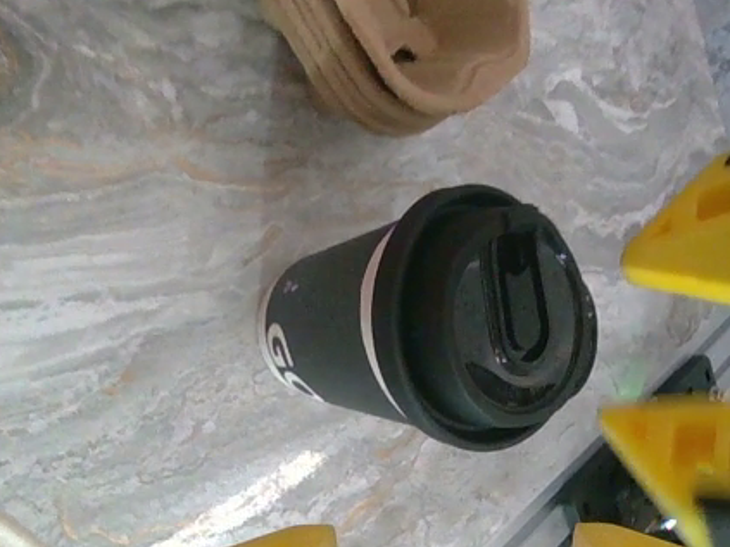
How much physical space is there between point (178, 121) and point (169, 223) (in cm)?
4.2

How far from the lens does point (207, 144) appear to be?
0.953ft

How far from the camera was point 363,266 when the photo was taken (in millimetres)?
221

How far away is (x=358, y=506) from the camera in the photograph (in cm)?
31.6

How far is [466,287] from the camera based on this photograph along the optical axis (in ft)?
0.651

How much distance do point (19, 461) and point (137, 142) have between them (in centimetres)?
12.3

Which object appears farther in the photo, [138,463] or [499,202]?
[138,463]

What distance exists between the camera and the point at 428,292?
0.647ft

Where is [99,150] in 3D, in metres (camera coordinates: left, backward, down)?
(0.097, -0.265, -0.045)

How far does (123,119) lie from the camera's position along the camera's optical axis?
27.2 centimetres

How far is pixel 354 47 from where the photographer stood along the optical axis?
0.255 m

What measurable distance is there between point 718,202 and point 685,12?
1.526 feet

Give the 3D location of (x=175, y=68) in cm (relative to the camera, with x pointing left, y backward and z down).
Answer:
(7.5, -28.5, -8.2)

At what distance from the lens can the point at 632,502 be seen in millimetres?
418

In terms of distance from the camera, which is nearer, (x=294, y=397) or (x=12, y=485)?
(x=12, y=485)

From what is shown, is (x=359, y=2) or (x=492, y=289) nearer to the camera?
(x=492, y=289)

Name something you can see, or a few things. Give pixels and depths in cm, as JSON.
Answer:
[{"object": "table", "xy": [94, 235], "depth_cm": 26.1}]

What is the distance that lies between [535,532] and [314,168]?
247mm
